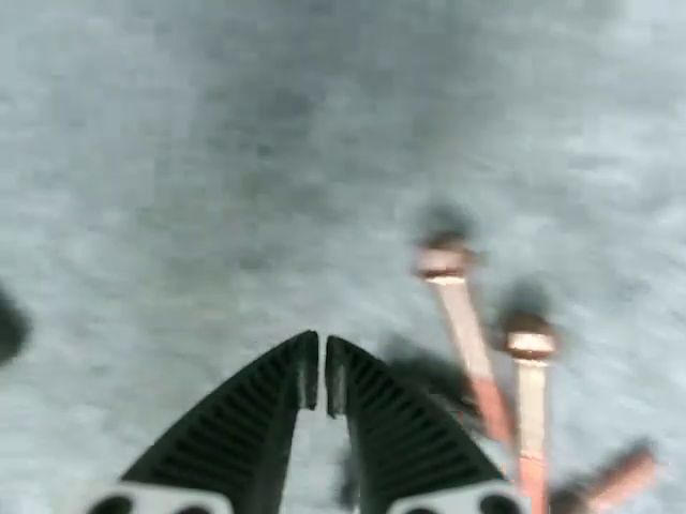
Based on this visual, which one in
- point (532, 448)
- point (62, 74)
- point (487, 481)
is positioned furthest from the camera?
point (532, 448)

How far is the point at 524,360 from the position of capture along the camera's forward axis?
0.527 feet

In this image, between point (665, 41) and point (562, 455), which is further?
point (562, 455)

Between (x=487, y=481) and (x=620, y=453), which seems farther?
(x=620, y=453)

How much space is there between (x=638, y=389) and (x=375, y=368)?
0.350ft

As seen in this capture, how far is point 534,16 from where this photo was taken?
136 millimetres

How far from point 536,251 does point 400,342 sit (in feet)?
0.171

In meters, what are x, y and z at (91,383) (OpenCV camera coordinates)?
(-0.087, 0.042, 0.160)

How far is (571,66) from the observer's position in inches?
5.48

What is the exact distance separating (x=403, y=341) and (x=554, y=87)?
8.9 centimetres

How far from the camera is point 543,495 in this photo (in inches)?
6.80

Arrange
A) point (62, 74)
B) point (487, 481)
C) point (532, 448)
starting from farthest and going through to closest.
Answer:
point (532, 448), point (62, 74), point (487, 481)

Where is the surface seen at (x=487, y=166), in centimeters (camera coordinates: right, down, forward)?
(4.0, -2.7, 14.6)

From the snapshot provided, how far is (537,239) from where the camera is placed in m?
0.151

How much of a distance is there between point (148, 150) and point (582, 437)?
0.170 m

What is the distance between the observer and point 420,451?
0.289 feet

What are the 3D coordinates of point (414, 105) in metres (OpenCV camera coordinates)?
(0.017, -0.044, 0.141)

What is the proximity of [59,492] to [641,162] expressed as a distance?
223 mm

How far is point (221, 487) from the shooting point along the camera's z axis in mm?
79

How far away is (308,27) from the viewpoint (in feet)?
0.445

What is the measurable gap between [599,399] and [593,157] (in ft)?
0.268

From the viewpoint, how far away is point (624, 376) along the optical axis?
0.163 metres

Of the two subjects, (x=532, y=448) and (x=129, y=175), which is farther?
(x=532, y=448)
